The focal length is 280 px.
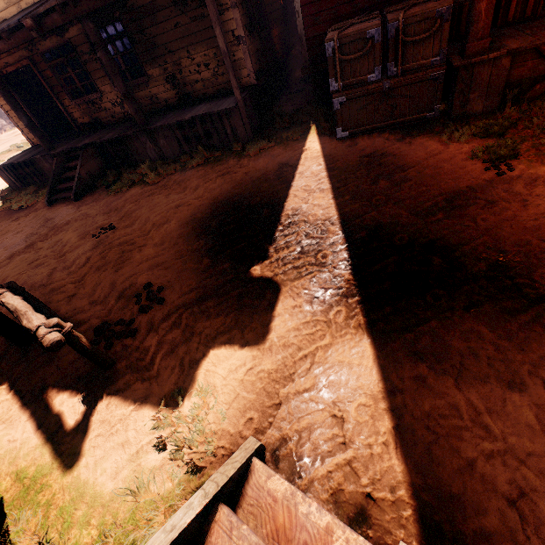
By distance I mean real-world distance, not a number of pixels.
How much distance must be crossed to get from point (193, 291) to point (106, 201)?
535 centimetres

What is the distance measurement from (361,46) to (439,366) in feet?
18.8

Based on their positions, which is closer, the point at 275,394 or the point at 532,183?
the point at 275,394

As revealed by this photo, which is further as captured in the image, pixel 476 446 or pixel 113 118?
pixel 113 118

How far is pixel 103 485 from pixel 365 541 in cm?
218

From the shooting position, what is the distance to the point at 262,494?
1.96 metres

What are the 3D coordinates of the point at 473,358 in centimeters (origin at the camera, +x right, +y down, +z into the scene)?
(171, 73, 238)

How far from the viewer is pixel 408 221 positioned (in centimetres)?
380

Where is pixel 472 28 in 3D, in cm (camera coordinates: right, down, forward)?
(327, -398, 460)

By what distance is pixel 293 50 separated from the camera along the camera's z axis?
1282 centimetres

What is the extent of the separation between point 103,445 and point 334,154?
594cm

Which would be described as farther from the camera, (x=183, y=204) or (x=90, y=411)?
(x=183, y=204)

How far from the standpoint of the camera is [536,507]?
168 cm

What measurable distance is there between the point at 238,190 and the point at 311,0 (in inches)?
205

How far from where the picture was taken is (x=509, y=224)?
3277mm

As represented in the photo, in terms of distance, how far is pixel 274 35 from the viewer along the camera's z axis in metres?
9.88

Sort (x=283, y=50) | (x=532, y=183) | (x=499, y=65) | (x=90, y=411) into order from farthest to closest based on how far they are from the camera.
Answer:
(x=283, y=50) → (x=499, y=65) → (x=532, y=183) → (x=90, y=411)

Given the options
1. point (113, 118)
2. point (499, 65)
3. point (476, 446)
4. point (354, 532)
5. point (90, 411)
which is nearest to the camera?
point (354, 532)

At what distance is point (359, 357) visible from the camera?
2637 millimetres

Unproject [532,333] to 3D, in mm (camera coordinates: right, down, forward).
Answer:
(2203, 522, 2374)

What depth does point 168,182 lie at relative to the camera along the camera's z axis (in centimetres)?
726

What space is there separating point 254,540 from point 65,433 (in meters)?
2.36

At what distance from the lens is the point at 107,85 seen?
30.3ft
